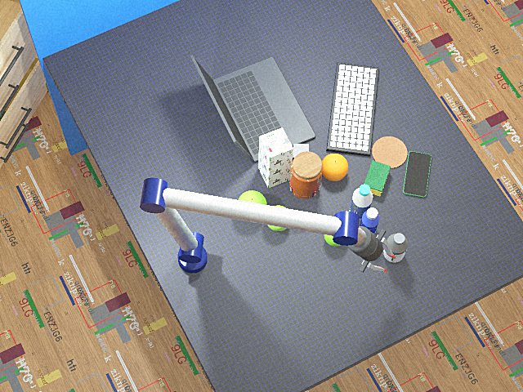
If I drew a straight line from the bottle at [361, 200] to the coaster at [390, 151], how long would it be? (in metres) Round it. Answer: approx. 0.3 m
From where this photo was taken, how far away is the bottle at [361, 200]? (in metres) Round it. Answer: approx. 2.9 m
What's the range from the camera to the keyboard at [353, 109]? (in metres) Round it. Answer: approx. 3.1 m
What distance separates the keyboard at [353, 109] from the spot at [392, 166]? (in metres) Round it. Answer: approx. 0.2 m
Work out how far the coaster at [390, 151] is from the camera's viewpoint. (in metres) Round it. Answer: approx. 3.1 m
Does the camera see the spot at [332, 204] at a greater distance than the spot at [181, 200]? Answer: yes
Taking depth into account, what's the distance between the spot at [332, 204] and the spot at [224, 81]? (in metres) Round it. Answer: approx. 0.5 m
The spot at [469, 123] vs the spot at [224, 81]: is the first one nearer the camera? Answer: no
